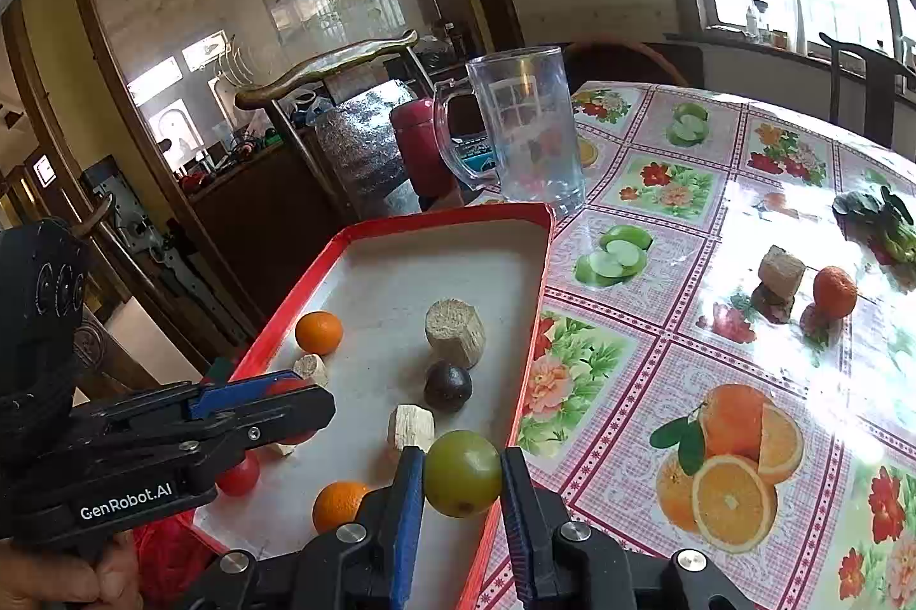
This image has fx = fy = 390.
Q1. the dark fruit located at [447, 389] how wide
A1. 2.5 cm

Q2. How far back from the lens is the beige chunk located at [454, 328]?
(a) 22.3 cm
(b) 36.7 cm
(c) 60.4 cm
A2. (a) 22.3 cm

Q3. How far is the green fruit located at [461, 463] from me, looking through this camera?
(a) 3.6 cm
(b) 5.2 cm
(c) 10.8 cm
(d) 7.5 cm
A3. (c) 10.8 cm

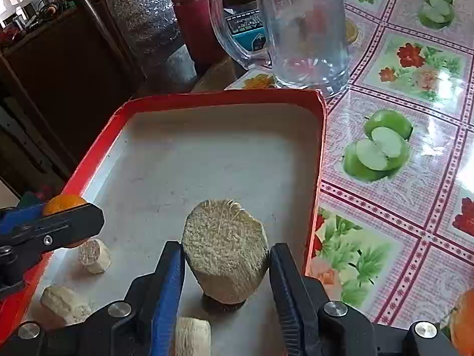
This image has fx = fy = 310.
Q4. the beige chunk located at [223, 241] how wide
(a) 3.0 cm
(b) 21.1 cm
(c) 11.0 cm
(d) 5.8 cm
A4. (a) 3.0 cm

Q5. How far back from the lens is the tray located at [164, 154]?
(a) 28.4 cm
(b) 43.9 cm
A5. (a) 28.4 cm

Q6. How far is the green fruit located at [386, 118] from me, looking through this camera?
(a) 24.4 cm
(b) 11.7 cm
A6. (a) 24.4 cm

